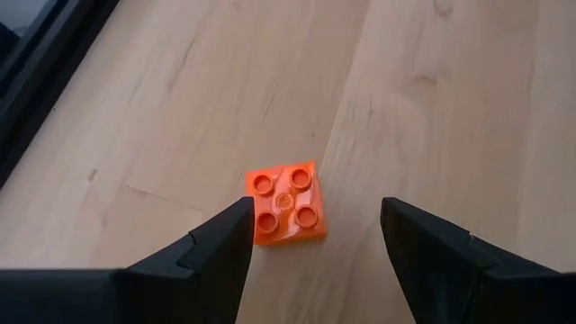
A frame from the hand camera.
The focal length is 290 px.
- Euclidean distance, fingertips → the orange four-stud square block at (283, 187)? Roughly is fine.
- 2 centimetres
